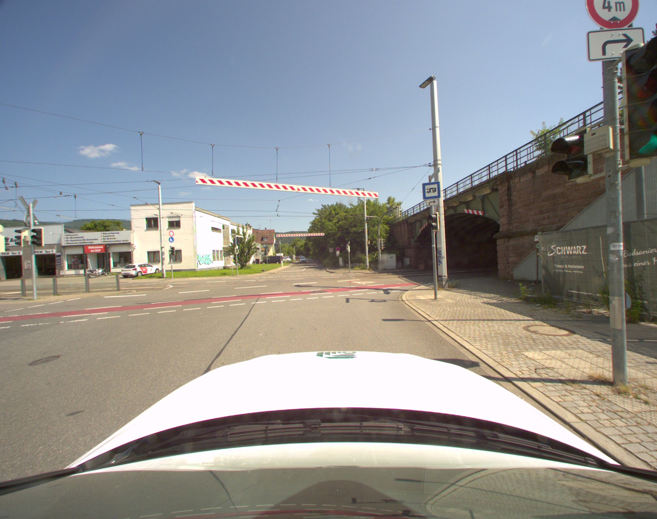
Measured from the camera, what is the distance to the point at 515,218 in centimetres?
1304

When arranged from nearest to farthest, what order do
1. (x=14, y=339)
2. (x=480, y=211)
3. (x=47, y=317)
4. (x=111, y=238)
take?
(x=14, y=339) → (x=47, y=317) → (x=480, y=211) → (x=111, y=238)

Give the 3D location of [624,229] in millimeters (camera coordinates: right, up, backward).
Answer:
(5798, 561, -4891)

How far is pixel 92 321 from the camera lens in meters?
6.79

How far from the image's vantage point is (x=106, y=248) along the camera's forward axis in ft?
101

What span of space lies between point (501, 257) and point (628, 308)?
1023 cm

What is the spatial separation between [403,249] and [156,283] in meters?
25.6

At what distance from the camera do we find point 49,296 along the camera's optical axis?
1331 cm

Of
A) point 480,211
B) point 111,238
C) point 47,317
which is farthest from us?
point 111,238

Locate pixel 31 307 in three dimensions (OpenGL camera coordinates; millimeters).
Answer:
(-11879, -1900, -9687)

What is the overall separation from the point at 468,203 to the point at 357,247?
17069mm

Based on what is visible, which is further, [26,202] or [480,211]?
[480,211]

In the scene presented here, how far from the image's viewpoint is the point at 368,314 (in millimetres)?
6970

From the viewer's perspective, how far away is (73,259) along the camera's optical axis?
32.1 meters

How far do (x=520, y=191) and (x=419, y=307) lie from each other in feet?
31.9

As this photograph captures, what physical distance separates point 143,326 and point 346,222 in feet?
92.6

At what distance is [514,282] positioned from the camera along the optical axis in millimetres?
11919

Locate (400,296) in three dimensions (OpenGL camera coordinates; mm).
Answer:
(2774, -1556, -10179)

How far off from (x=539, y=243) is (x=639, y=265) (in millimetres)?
7279

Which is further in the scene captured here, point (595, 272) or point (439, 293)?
point (439, 293)

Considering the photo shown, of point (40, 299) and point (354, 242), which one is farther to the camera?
point (354, 242)

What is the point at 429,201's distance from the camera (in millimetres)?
8756

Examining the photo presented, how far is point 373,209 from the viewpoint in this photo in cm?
3010
